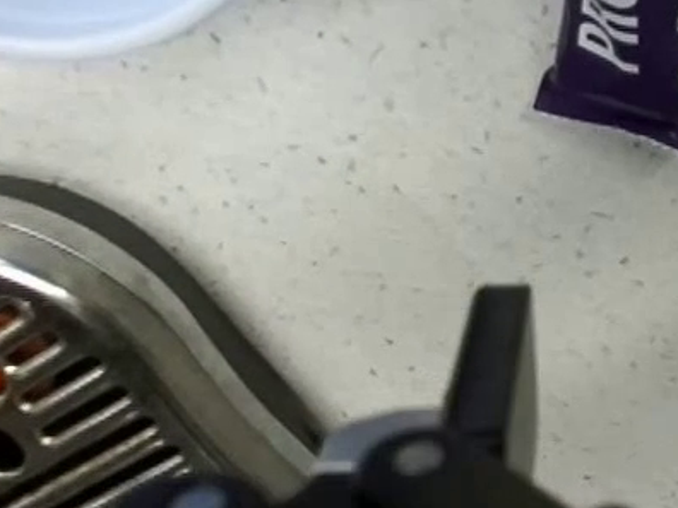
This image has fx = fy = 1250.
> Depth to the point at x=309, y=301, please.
14.6 in
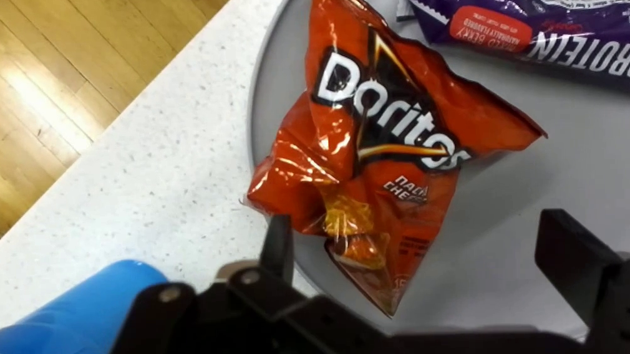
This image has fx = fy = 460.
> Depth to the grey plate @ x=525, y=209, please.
10.3 in
